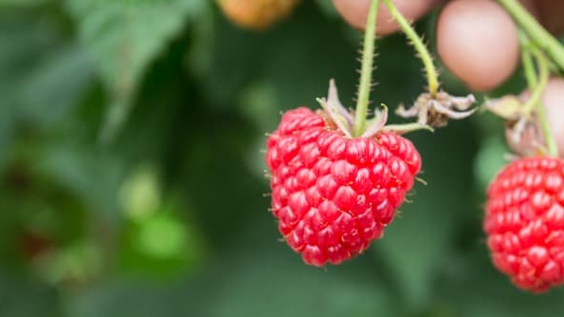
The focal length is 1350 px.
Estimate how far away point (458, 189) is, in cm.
28.4
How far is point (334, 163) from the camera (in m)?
0.174
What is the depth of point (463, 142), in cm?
28.4
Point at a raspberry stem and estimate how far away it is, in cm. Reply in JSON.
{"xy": [367, 57], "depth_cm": 17.9}
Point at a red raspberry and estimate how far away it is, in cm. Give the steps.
Position in the image: (335, 184)
Edge pixels: (268, 167), (401, 202)
Size in the image = √((401 - 268)² + (202 - 167)²) = 138 px
Physical size ≈ 1.8 cm
Depth = focal length · physical size / size in the image = 1350 · 1.8 / 138 = 17.6 cm
